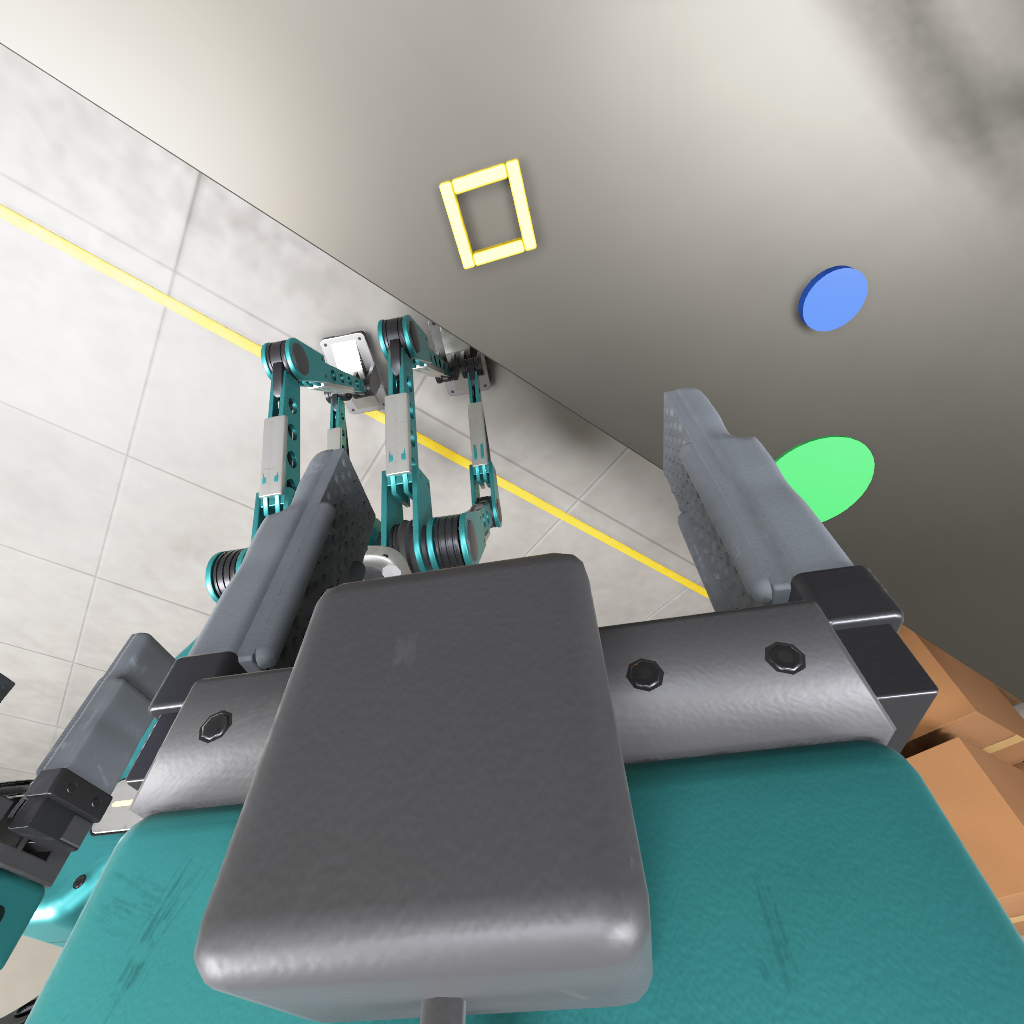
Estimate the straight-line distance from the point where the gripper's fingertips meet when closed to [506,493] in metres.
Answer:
1.438

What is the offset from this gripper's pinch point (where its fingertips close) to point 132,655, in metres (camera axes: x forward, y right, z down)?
(0.106, -0.195, 0.091)

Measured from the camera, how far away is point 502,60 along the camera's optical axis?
0.313 meters

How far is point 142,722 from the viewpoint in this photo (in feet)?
0.844

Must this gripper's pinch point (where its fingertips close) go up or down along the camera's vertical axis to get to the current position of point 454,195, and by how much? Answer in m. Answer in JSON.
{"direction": "up", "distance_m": 0.201}

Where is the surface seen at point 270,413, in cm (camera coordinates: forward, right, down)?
(82.3, -39.1, -15.9)

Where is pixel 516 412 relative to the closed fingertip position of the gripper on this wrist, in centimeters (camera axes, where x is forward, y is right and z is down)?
(126.1, 1.4, -26.1)

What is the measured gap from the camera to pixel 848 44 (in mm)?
312

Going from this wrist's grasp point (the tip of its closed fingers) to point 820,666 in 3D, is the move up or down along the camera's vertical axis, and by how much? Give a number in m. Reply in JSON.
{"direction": "down", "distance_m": 0.036}

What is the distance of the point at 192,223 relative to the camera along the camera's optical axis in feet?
3.647

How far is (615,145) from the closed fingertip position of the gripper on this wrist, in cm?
30.3

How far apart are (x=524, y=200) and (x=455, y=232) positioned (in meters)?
0.053

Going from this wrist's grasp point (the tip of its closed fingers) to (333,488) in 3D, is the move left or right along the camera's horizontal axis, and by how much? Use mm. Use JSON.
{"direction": "left", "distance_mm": 48}

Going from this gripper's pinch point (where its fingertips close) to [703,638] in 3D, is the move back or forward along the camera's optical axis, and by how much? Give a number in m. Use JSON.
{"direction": "back", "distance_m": 0.088}

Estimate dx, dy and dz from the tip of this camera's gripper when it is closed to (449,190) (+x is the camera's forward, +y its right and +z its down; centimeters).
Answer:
(18.9, -4.1, -20.3)

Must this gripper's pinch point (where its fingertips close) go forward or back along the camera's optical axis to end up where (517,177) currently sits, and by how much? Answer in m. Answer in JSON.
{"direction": "forward", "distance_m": 0.185}

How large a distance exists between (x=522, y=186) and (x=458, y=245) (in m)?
0.058

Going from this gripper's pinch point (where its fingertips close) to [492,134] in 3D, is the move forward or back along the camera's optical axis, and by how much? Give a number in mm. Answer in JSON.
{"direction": "forward", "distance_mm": 179}

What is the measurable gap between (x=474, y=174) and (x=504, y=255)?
0.175 ft

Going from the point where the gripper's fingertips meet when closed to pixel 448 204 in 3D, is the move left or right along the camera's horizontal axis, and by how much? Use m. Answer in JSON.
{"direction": "left", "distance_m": 0.043}
